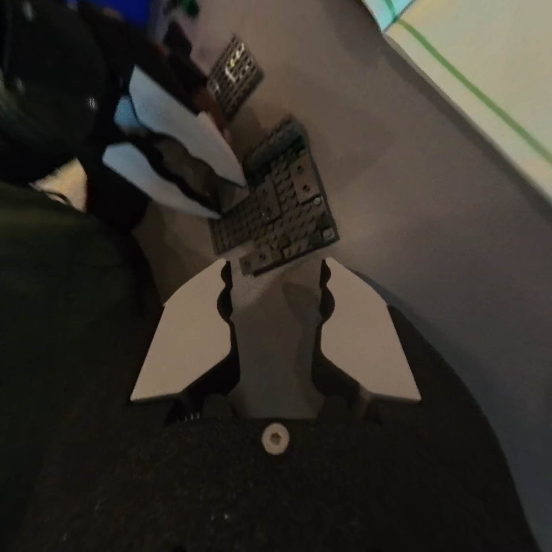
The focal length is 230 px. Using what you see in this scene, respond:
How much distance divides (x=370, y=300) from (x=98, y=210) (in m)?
0.402

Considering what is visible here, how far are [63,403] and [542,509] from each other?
0.996ft

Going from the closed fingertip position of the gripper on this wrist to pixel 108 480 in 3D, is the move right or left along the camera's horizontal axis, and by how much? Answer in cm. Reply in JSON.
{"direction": "left", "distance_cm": 3.2}

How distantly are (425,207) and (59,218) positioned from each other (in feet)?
1.196

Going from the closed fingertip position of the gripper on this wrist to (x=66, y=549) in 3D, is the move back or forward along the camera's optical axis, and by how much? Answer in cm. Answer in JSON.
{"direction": "back", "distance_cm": 10.8}

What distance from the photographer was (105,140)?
6.65 inches

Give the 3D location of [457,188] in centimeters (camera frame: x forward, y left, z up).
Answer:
(12.0, -9.4, 4.5)

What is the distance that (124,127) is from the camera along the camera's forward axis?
6.92 inches

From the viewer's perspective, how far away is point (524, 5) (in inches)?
4.19

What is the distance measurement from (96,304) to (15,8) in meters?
0.208

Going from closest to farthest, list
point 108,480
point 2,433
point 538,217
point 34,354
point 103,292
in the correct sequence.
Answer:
point 108,480
point 538,217
point 2,433
point 34,354
point 103,292

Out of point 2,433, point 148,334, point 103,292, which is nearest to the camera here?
point 148,334

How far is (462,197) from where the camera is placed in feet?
0.390

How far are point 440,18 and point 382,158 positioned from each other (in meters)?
0.072

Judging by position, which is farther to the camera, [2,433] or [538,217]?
[2,433]

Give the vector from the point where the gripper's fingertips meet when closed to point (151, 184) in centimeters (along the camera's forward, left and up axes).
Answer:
(3.9, 9.9, 6.4)

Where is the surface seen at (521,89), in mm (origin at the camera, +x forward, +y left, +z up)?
(106, -112, 86)

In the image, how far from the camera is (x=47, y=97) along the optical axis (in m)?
0.146

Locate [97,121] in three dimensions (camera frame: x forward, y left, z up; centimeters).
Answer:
(15.5, 12.0, 10.4)

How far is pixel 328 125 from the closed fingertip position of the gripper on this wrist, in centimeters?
10.6

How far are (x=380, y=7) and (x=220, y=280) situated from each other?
0.595ft

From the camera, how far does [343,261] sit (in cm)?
15.2

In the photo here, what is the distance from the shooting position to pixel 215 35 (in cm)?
23.9

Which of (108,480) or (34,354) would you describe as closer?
(108,480)

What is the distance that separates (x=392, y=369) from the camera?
0.223ft

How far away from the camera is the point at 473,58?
116mm
